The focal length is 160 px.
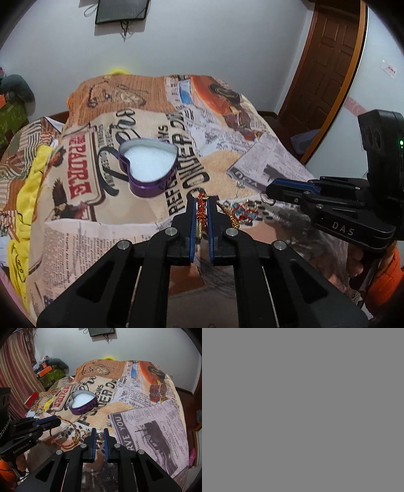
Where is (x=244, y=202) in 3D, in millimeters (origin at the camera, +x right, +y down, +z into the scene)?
(58, 55, 203)

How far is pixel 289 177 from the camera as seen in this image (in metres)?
0.324

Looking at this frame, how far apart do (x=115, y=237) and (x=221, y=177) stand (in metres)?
0.167

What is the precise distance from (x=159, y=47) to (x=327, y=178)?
1394 mm

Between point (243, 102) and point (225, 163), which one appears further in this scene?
point (243, 102)

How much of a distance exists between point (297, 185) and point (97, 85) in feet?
2.031

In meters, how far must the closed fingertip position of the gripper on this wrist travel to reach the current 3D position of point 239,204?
0.087

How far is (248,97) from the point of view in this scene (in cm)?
175.9

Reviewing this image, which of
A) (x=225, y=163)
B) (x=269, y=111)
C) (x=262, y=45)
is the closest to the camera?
(x=225, y=163)

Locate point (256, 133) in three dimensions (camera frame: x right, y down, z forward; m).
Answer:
(0.159, -0.085, 0.436)

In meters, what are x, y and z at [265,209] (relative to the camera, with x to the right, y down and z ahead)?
(0.088, 0.066, 0.198)

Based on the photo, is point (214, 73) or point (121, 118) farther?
point (214, 73)

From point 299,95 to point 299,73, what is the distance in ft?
1.088

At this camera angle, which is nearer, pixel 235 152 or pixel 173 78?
pixel 235 152

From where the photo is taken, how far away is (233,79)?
1.498 metres

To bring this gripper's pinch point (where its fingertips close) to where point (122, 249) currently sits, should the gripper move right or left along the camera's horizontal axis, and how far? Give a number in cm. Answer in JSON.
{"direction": "left", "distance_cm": 4.0}

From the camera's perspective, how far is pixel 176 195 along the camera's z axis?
210 mm

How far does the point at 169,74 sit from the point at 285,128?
1.673 m

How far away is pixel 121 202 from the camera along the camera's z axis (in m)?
0.189

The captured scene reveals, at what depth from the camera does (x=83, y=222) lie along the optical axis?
137 millimetres

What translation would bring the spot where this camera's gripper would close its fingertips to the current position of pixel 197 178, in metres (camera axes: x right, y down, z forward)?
(-0.007, -0.013, 0.095)

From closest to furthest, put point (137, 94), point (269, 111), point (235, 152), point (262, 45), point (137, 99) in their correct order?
point (235, 152), point (137, 99), point (137, 94), point (262, 45), point (269, 111)

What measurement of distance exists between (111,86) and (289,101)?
2124 mm

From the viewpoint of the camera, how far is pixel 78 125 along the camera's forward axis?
13.36 inches

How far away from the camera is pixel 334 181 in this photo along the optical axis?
0.132 m

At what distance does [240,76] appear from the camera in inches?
58.77

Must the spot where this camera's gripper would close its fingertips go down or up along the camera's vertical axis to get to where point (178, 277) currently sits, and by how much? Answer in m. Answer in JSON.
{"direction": "down", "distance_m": 0.064}
